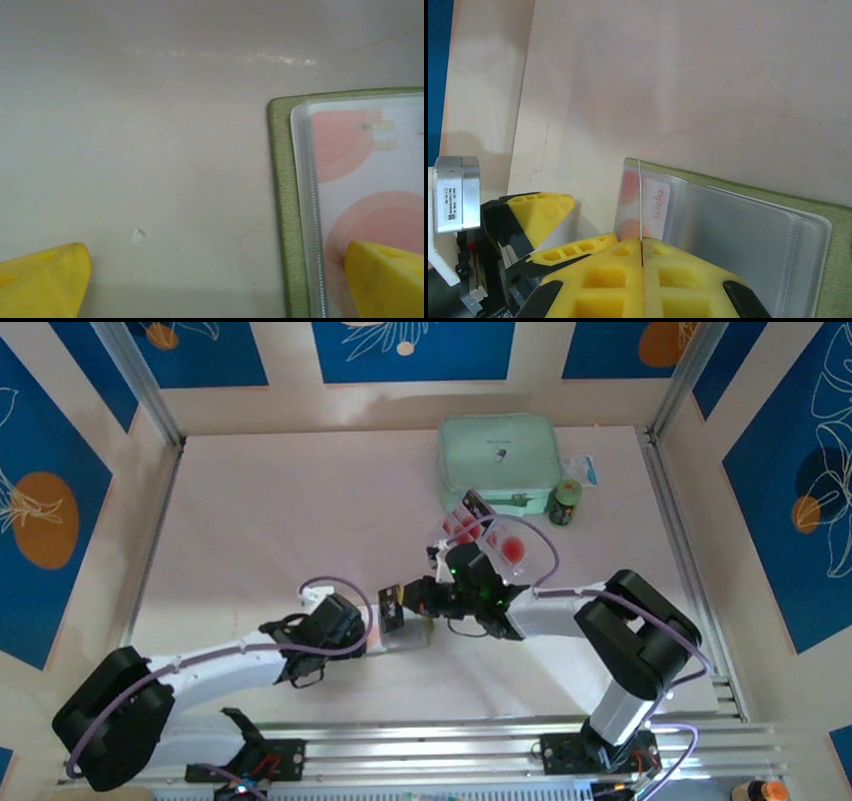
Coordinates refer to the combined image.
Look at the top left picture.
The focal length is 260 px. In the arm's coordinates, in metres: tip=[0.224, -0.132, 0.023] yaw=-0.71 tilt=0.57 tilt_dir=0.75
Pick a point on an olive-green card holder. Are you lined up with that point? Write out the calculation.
Olive-green card holder: pixel (281, 199)
Going straight down, the gripper lands at: (214, 248)
Gap right in the image ≈ 0.028 m
Gap up in the image ≈ 0.020 m
Image right, in the arm's axes = (cos(yaw), sin(yaw)) = (cos(-0.71), sin(-0.71)) = (0.758, -0.652)
Image up, in the arm's axes = (-sin(yaw), cos(yaw)) = (0.652, 0.758)
Move = gap right × image right + gap up × image up = 0.028 × (0.758, -0.652) + 0.020 × (0.652, 0.758) = (0.034, -0.003) m
Target = tip + move = (0.224, -0.132) + (0.034, -0.003) = (0.258, -0.135) m
Length of the move = √(0.034² + (-0.003)²) = 0.034 m
Lined up (within 0.02 m)? 0.034 ≥ 0.02, so no
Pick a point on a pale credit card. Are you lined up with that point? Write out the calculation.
Pale credit card: pixel (361, 159)
Going straight down, the gripper lands at: (214, 248)
Gap right in the image ≈ 0.057 m
Gap up in the image ≈ 0.036 m
Image right, in the arm's axes = (cos(yaw), sin(yaw)) = (cos(-0.71), sin(-0.71)) = (0.758, -0.652)
Image up, in the arm's axes = (-sin(yaw), cos(yaw)) = (0.652, 0.758)
Move = gap right × image right + gap up × image up = 0.057 × (0.758, -0.652) + 0.036 × (0.652, 0.758) = (0.067, -0.010) m
Target = tip + move = (0.224, -0.132) + (0.067, -0.010) = (0.291, -0.142) m
Length of the move = √(0.067² + (-0.010)²) = 0.068 m
Lined up (within 0.02 m)? 0.068 ≥ 0.02, so no
